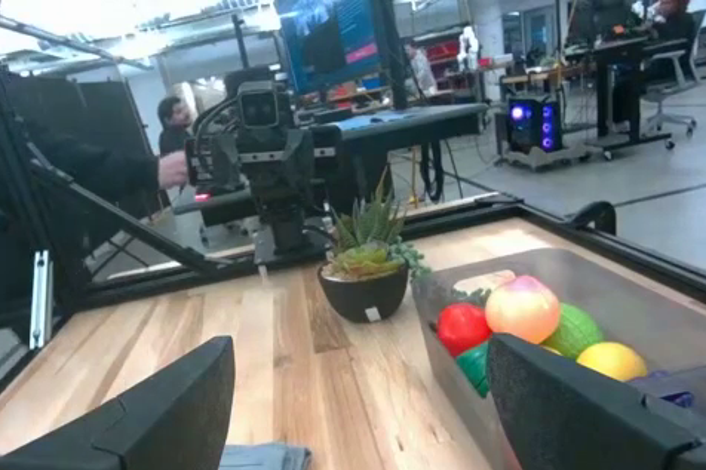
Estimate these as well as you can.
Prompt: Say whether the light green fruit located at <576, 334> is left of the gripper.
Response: no

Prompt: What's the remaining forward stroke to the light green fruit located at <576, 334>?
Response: That'd be 0.228 m.

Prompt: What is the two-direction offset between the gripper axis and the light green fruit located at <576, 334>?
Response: It's 0.186 m to the right and 0.117 m down.

